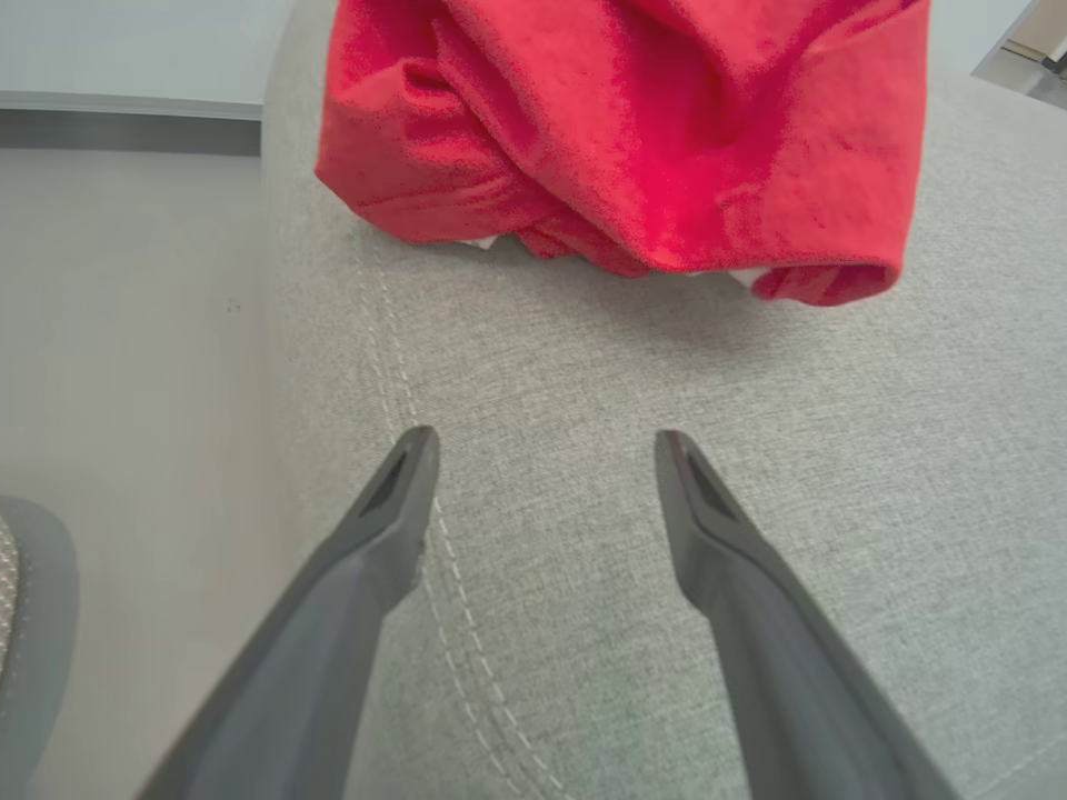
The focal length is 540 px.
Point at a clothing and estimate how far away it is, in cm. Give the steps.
Pixel: (665, 135)
Endpoints: (319, 152), (919, 152)
Size in pixels = 919 − 319 = 600 px
True size ≈ 16.3 cm
Distance = focal length × true size ÷ size in pixels = 540 × 16.3 ÷ 600 = 14.7 cm
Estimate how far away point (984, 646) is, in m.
0.141
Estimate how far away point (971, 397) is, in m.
0.186
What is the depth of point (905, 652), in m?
0.134
